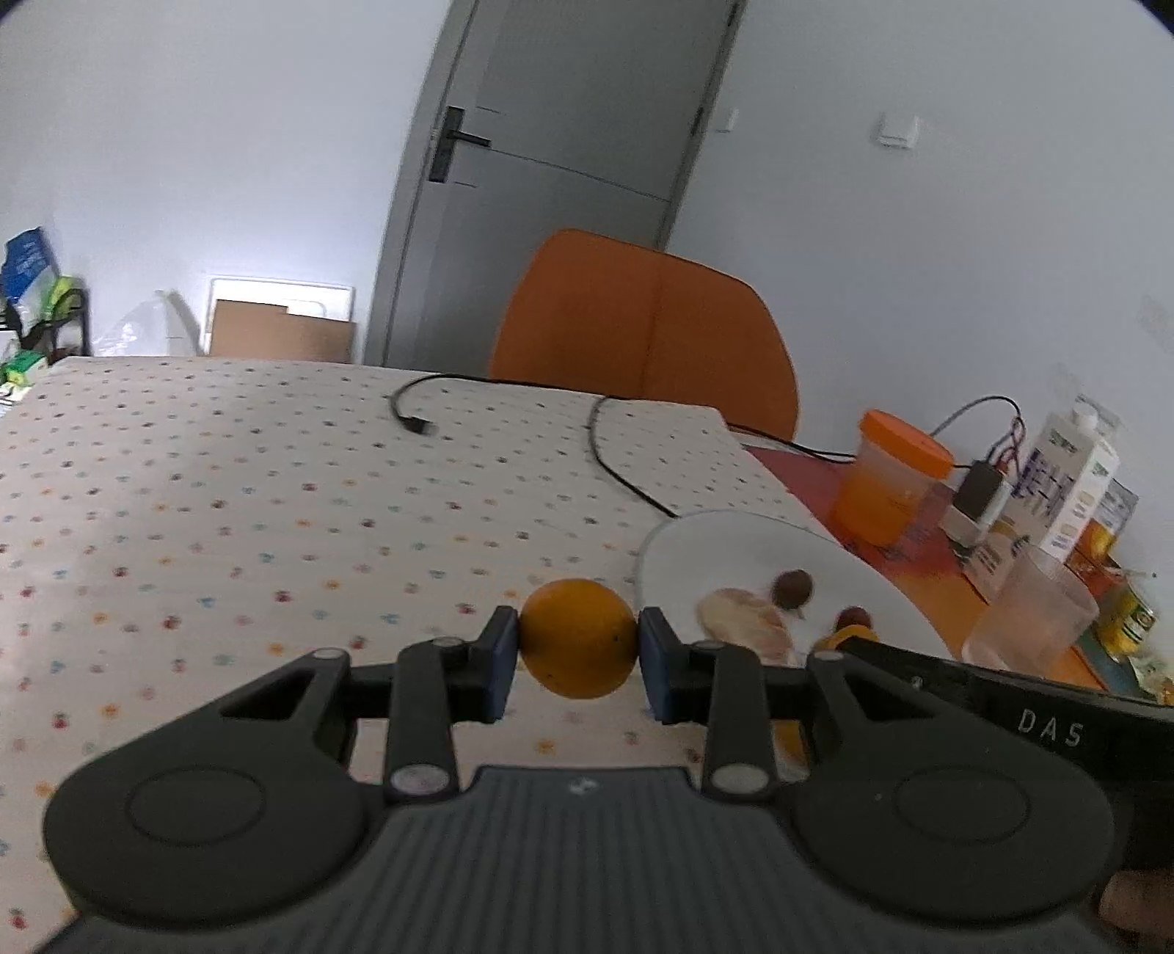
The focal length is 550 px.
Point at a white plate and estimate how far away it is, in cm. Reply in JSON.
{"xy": [706, 551], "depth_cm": 31.2}
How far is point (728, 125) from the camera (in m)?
1.363
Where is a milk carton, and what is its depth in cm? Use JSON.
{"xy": [1049, 518], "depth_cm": 37.3}
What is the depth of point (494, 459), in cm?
38.7
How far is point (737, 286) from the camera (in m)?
0.791
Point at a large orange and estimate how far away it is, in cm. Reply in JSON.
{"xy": [577, 630], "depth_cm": 14.1}
